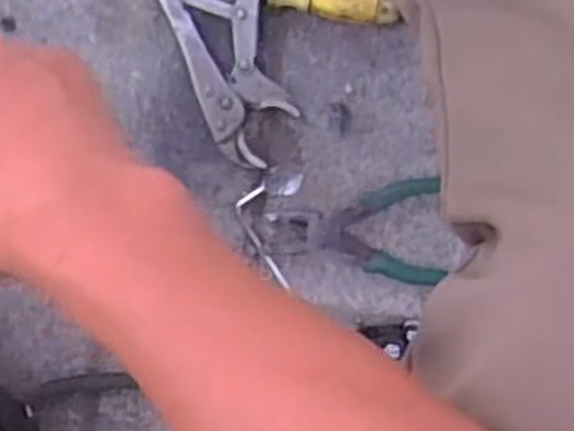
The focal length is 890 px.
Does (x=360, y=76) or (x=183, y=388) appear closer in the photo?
(x=183, y=388)

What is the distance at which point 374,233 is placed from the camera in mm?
726

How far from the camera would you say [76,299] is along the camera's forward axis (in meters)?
0.31

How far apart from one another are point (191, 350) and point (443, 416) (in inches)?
3.28

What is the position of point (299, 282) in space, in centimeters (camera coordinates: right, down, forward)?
(1.0, 5.6, 74.0)

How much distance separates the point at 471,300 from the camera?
1.099ft

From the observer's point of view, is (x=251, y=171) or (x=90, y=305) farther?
(x=251, y=171)

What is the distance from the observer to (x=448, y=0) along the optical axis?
0.52 meters

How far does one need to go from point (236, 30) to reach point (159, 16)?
0.07 meters

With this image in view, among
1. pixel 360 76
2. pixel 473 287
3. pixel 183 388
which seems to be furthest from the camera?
pixel 360 76

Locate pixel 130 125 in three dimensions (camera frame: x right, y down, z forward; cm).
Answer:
(-13.1, -7.5, 73.7)

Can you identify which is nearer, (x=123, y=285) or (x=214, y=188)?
(x=123, y=285)

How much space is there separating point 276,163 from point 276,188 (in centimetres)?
2.0

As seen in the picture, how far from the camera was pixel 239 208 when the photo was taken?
0.73 metres

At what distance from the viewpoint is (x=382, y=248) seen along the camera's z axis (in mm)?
731

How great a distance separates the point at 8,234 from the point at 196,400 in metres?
0.09

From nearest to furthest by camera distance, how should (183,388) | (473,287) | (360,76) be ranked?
1. (183,388)
2. (473,287)
3. (360,76)

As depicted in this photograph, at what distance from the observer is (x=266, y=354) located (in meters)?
0.29

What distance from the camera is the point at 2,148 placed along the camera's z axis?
1.061 feet

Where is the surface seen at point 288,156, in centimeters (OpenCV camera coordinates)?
(0.1, -4.8, 72.5)

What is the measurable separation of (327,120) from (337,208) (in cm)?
7.1

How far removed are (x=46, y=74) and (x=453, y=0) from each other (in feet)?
0.85

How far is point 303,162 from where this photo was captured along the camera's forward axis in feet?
2.37
